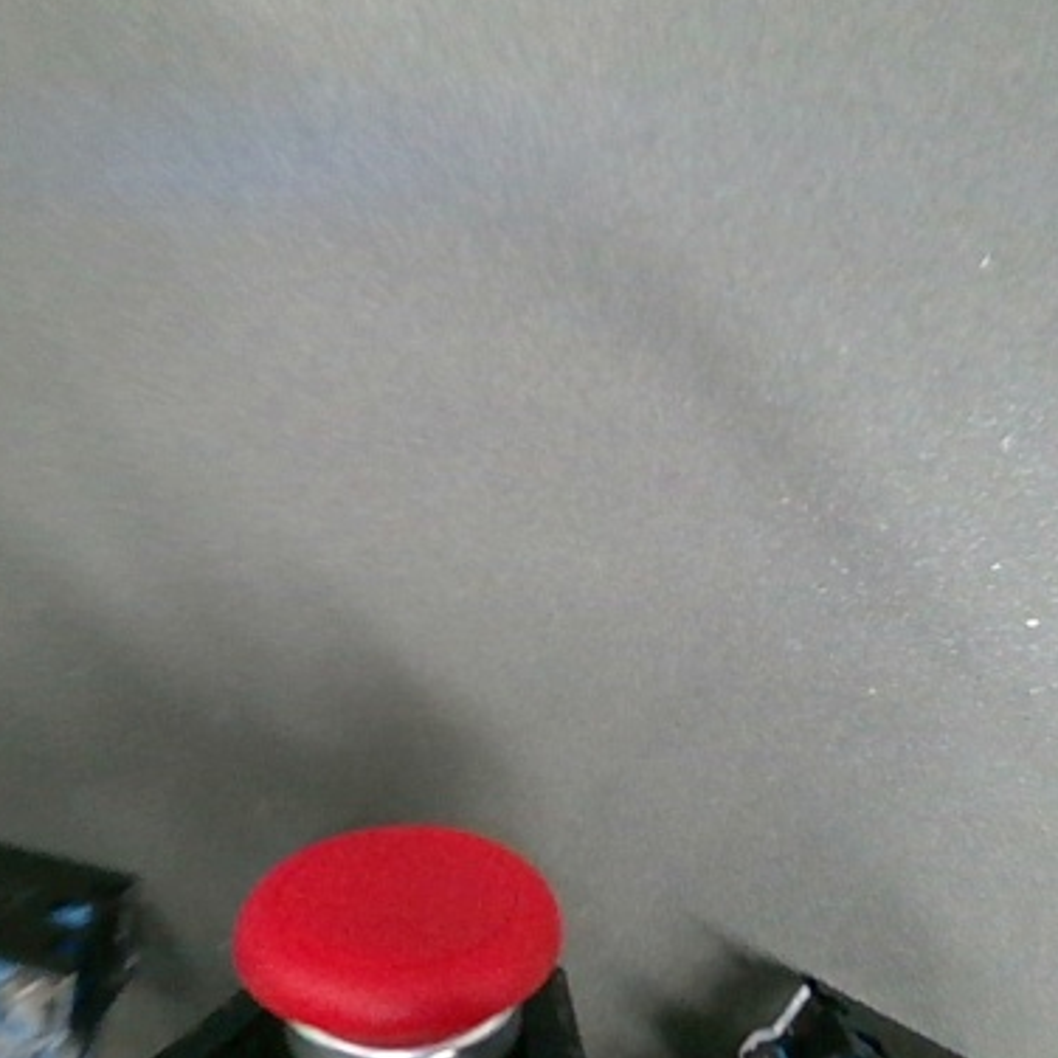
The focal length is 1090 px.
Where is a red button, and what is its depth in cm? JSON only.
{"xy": [389, 935], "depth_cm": 12.6}
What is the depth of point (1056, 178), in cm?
13.4
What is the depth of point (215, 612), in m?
0.154
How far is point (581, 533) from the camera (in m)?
0.149
